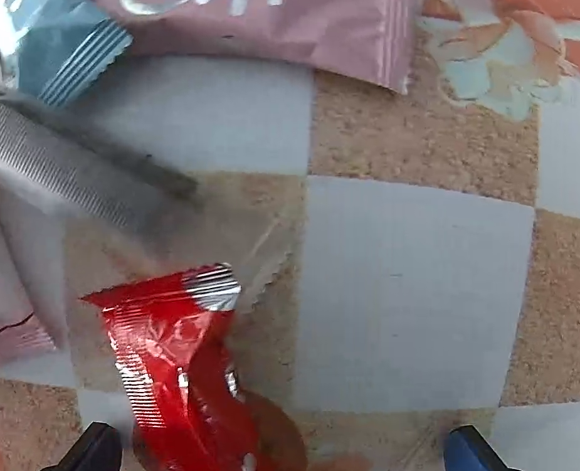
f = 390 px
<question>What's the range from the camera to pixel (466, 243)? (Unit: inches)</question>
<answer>3.9 in.</answer>
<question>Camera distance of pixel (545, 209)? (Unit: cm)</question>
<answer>9.9 cm.</answer>
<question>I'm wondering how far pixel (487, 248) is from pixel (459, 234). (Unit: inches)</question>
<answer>0.4 in.</answer>
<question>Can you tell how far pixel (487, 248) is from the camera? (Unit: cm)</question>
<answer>9.9 cm.</answer>
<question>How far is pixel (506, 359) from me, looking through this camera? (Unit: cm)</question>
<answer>10.2 cm.</answer>
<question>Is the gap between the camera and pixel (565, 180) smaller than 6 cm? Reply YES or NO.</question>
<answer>NO.</answer>
